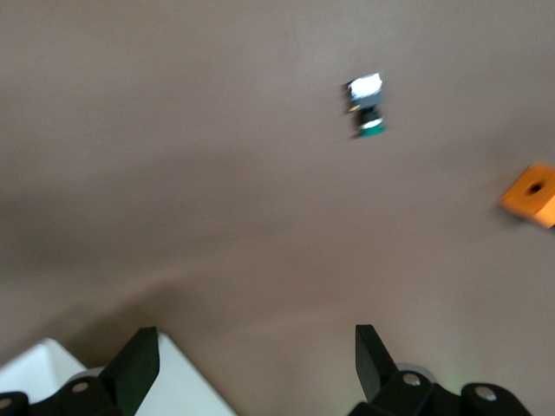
the orange block near 533,193 depth value (centimetres): 48.6
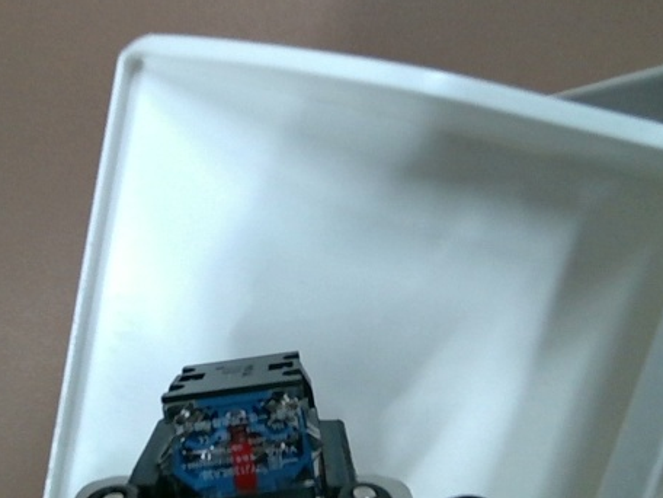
the spot at pixel 127,453 depth value (centimetres): 19.2
